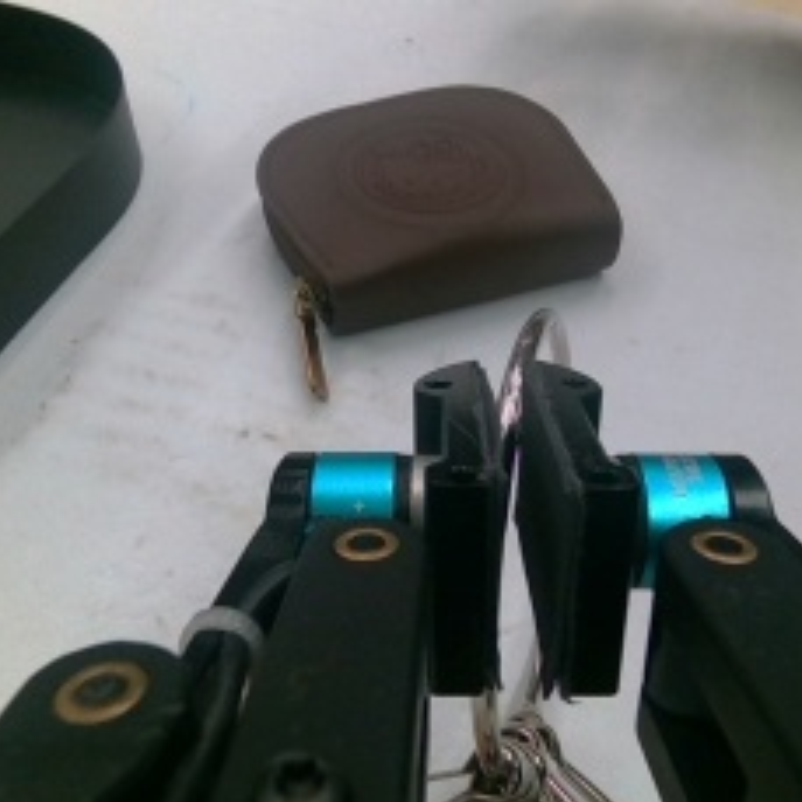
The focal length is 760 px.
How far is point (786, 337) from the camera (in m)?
0.246
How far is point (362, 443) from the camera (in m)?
0.208
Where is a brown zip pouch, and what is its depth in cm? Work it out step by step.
Location: (436, 197)
Endpoints: (277, 243), (588, 159)
Size in the image = √((588 - 277)² + (243 - 159)²) = 322 px
Physical size ≈ 10.6 cm
Depth = focal length · physical size / size in the image = 760 · 10.6 / 322 = 25.0 cm
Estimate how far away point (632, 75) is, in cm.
34.7
